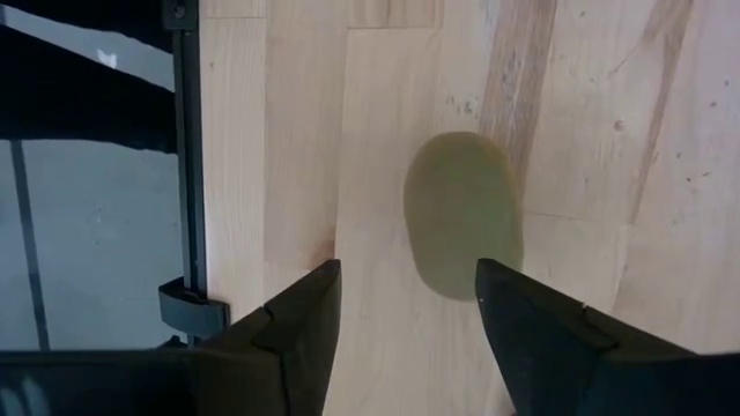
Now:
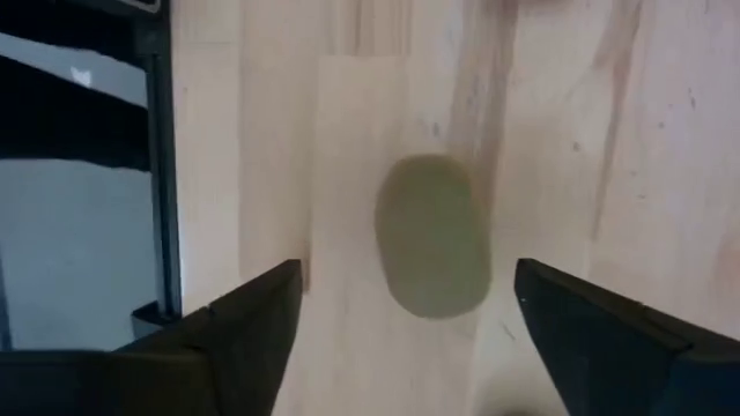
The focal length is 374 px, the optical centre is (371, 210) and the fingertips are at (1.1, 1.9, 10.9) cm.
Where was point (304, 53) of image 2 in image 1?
[333, 27]
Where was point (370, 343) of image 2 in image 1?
[395, 325]
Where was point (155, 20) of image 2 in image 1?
out of view
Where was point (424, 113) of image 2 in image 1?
[457, 91]
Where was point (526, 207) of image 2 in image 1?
[561, 190]
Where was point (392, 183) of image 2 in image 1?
[422, 162]
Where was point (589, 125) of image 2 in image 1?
[633, 104]
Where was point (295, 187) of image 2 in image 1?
[321, 167]
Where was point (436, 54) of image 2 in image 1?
[471, 28]
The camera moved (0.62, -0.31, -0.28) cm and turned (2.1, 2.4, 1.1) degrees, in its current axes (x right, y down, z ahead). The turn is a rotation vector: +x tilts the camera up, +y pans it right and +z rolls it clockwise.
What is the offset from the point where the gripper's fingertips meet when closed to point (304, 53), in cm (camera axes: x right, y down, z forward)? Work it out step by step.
Same point in image 1: (333, 27)
Lens distortion: small
Without the rotation = (333, 27) rotated by (-2.1, -2.4, -1.1) degrees = (315, 44)
Parallax in x = 315 - 304 = 11 px
Pixels from centre = 315 - 371 = -56 px
Depth = (focal length * move right - pixels from centre * move ahead) / parallax = (374 * 0.62 - (-56) * (-0.28)) / 11 = (231.88 - 15.68) / 11 = 216.2 / 11 = 19.7 cm
Right of the camera = (x - centre x) * depth / focal length = (304 - 371) * 19.7 / 374 = -3.5 cm
Down from the camera = (y - centre y) * depth / focal length = (53 - 210) * 19.7 / 374 = -8.3 cm
Offset = (right, down, depth) - fingertips = (-3.5, -8.3, 19.7) - (1.1, 1.9, 10.9) = (-4.6, -10.2, 8.8) cm
Would closing now pinch that exact spot? no
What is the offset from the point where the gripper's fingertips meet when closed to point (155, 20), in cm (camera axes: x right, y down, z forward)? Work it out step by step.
Same point in image 1: out of view, so can't triangulate
Estimated depth ≈ 20.1 cm
Right of the camera ≈ -11.8 cm
Down from the camera ≈ -10.4 cm
Offset = (right, down, depth) - fingertips = (-11.8, -10.4, 20.1) - (1.1, 1.9, 10.9) = (-12.9, -12.3, 9.2) cm
Would closing now pinch that exact spot? no
